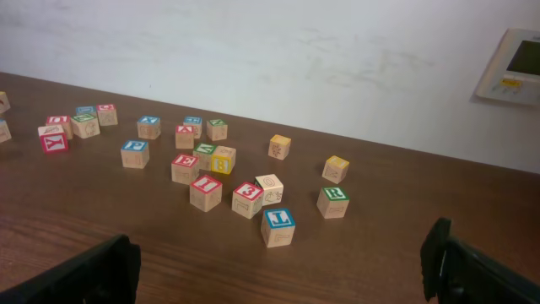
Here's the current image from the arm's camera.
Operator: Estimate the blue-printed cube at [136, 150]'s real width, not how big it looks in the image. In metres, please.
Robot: 0.038 metres
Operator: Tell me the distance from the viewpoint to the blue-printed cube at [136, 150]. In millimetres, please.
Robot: 396 millimetres
